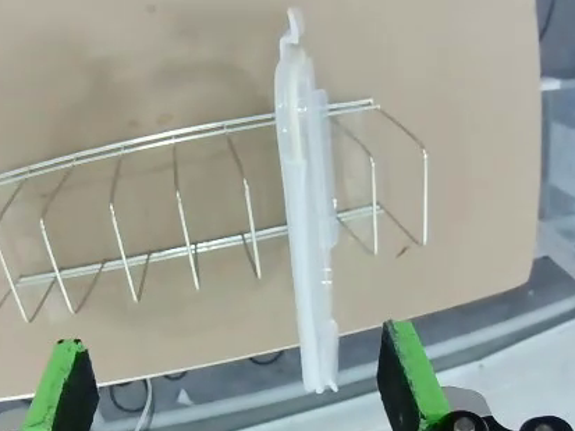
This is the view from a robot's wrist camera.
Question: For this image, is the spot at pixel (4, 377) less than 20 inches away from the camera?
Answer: Yes.

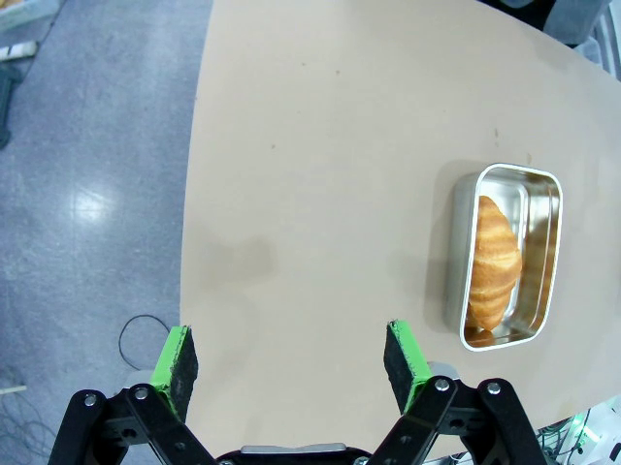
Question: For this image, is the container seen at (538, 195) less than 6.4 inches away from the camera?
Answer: No.

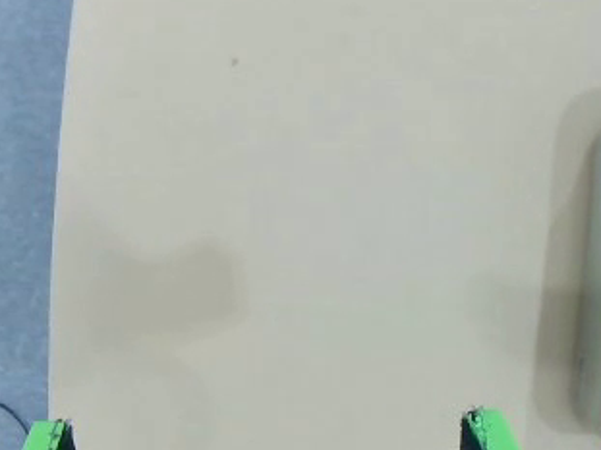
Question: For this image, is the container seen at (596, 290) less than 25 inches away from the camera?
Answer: Yes.

